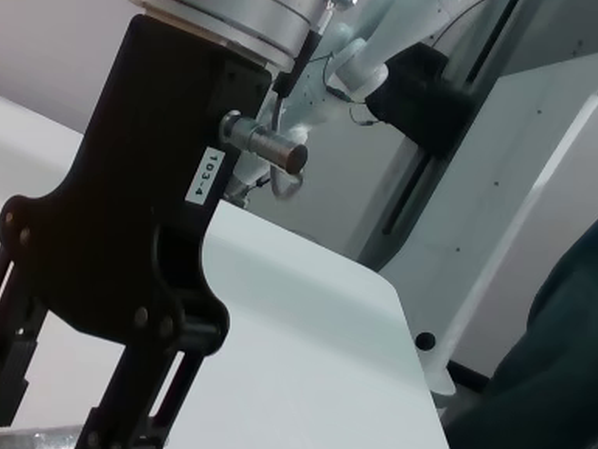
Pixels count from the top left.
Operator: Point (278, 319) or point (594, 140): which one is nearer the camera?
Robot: Point (278, 319) is closer to the camera.
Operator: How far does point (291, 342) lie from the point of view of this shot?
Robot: Estimated at 1.8 ft.
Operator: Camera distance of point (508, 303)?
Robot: The camera is 9.4 ft from point (508, 303).
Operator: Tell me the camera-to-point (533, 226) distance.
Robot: Somewhere near 9.2 ft.
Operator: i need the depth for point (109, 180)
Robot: Its depth is about 0.9 ft.
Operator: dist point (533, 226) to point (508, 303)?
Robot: ~0.8 ft
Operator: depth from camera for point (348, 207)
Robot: Depth: 7.8 ft.
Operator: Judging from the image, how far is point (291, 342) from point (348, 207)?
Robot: Best guess: 6.1 ft.
